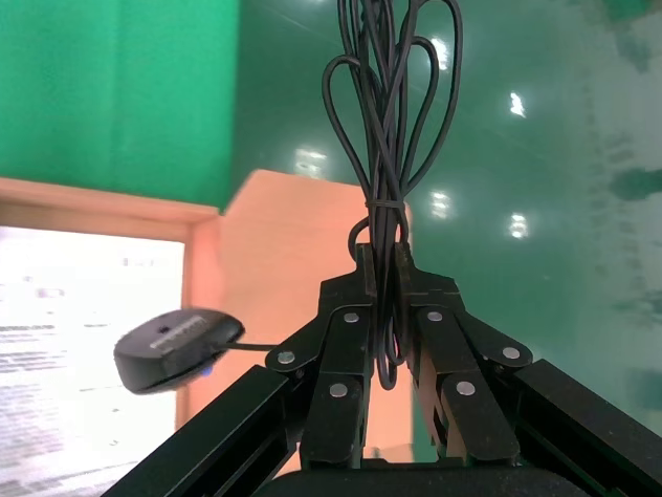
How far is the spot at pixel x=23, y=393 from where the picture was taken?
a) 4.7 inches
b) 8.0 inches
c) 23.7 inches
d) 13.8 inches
d

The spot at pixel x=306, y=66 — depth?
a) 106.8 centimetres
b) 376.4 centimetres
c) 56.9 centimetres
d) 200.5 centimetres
c

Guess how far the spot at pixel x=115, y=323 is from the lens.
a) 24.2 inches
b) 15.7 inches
b

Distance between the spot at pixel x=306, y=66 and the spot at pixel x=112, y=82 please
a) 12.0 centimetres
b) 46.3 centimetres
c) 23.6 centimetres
c

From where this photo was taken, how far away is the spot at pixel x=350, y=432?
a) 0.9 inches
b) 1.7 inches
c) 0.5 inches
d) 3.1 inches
d

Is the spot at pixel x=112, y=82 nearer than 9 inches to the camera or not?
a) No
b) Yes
a

